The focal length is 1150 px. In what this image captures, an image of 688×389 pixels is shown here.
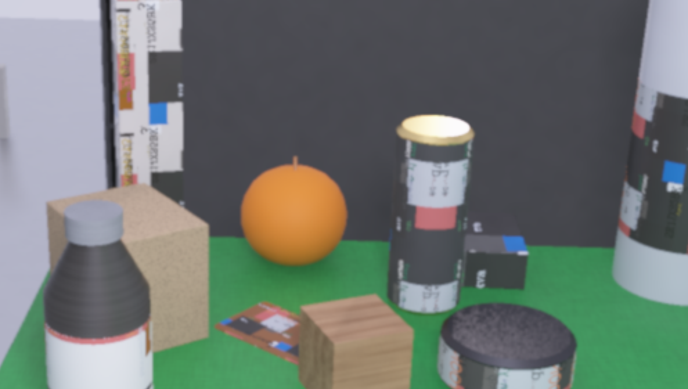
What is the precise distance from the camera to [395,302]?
821mm

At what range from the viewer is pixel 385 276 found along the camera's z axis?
878mm

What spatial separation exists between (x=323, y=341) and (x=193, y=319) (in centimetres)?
11.9

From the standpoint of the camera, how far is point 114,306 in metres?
0.579

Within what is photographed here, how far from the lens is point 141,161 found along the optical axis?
0.822 meters

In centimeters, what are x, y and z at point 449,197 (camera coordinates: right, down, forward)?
(7.1, 0.2, 78.4)

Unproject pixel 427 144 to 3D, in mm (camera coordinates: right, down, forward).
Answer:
(55, -33, 769)

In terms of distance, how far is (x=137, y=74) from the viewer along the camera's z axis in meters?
0.798

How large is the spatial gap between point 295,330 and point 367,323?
108 mm

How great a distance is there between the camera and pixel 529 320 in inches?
29.16

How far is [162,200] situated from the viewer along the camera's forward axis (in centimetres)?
77.8

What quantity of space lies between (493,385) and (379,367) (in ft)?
0.232

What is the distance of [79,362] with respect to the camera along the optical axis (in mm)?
586
